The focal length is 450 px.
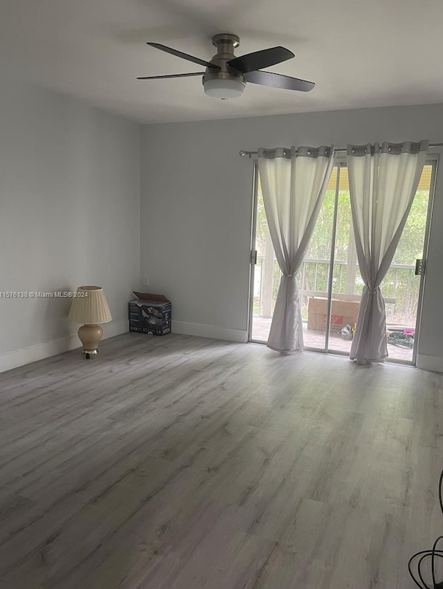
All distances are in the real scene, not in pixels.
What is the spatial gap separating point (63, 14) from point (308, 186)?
2.80 meters

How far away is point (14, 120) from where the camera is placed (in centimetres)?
383

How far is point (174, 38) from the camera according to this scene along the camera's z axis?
280cm

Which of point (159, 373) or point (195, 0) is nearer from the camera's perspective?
point (195, 0)

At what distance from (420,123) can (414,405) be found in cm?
258

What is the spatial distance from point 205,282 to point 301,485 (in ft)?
10.5

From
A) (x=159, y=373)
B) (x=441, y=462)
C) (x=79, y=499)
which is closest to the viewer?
(x=79, y=499)

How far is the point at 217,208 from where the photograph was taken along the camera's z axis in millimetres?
5151

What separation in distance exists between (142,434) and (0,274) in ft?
6.54

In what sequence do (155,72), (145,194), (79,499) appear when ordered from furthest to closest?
(145,194) → (155,72) → (79,499)

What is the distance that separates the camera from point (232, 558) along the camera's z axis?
6.26 ft

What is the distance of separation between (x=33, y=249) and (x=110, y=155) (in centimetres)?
151

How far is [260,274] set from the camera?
5.10 meters

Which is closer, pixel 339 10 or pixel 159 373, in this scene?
pixel 339 10

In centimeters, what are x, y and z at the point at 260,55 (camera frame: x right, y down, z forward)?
(21, -130, 242)

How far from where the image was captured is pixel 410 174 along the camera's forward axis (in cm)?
419

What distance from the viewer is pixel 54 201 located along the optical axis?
4.32 m

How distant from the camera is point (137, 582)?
1766 mm

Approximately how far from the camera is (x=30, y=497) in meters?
2.26

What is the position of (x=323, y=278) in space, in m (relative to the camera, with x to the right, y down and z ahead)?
(1.10, -0.17, 4.81)

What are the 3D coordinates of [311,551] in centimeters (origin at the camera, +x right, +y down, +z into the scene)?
(40, 113, 195)

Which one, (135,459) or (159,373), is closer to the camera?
(135,459)

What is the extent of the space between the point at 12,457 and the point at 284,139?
151 inches
